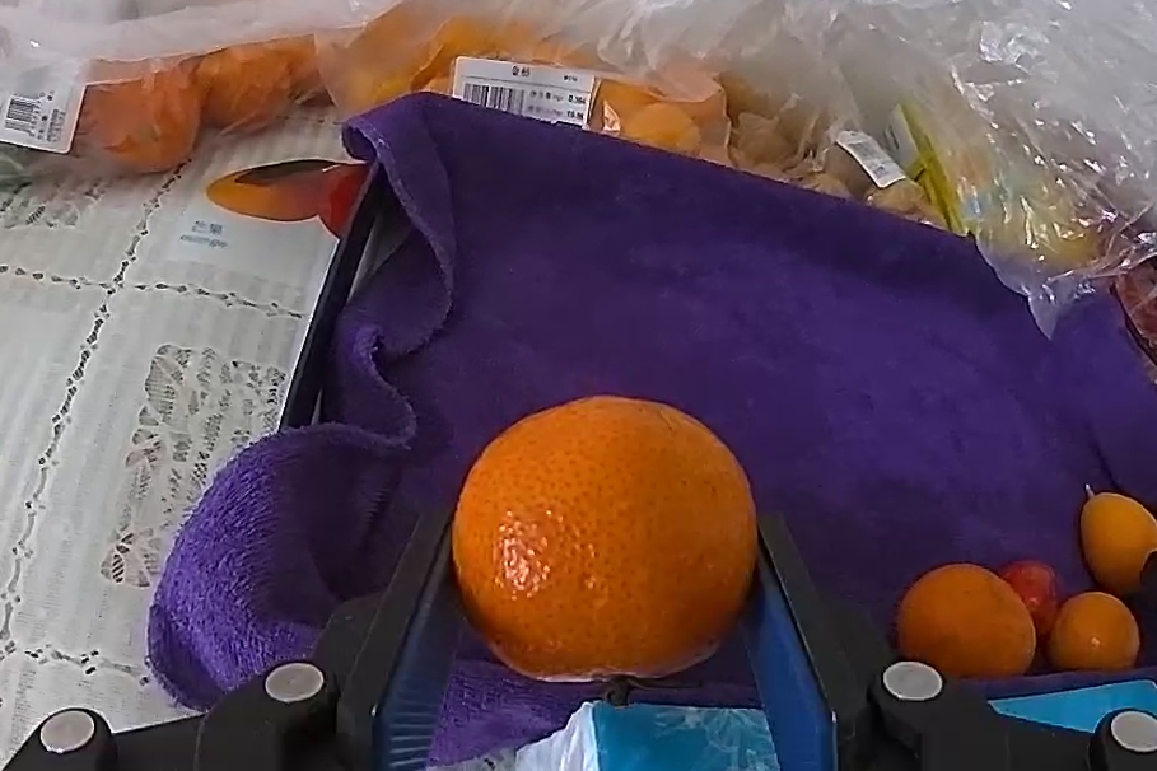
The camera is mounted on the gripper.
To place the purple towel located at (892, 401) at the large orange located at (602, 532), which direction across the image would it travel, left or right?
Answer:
left
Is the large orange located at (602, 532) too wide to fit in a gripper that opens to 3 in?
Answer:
No
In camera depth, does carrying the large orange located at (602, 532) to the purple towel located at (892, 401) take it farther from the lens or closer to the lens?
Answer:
farther
